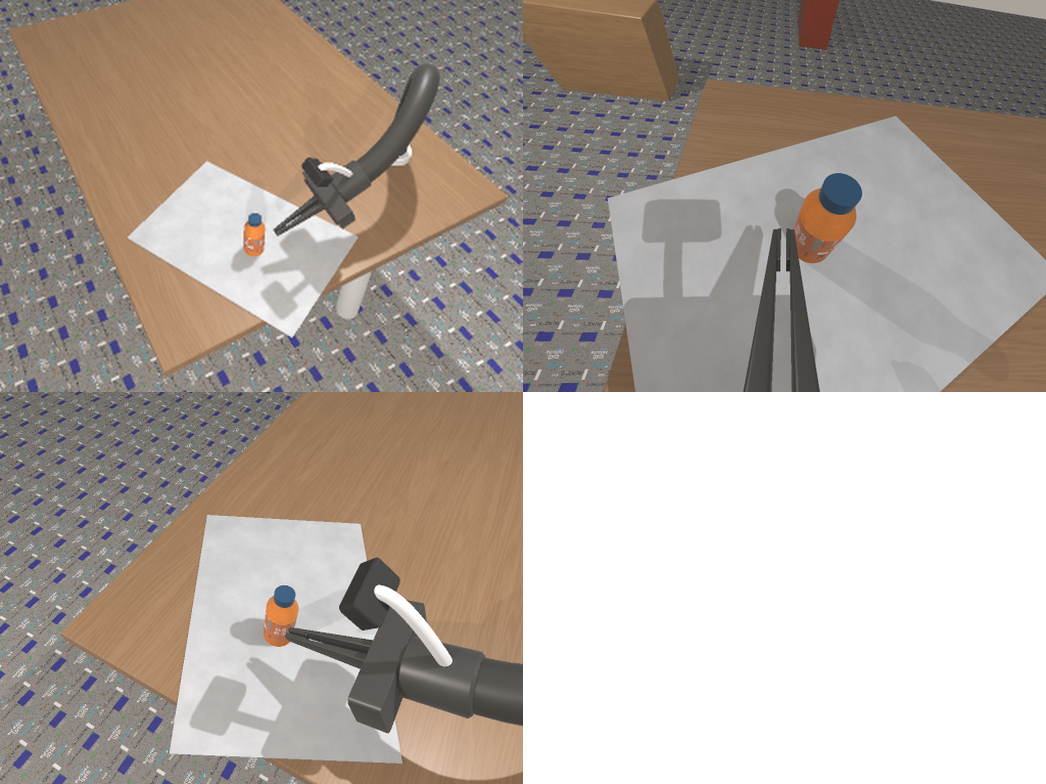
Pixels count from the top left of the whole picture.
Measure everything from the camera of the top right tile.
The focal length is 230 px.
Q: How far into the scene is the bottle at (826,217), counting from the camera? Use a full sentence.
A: The estimated depth of the bottle at (826,217) from the camera is 0.179 metres.
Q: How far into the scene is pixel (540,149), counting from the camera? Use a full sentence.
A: The estimated depth of pixel (540,149) from the camera is 1.294 metres.
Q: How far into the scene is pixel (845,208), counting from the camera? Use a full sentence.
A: The estimated depth of pixel (845,208) from the camera is 0.166 metres.
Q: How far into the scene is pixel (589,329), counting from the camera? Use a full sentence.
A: The estimated depth of pixel (589,329) from the camera is 0.889 metres.
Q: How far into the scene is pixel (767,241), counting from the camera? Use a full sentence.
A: The estimated depth of pixel (767,241) from the camera is 0.258 metres.
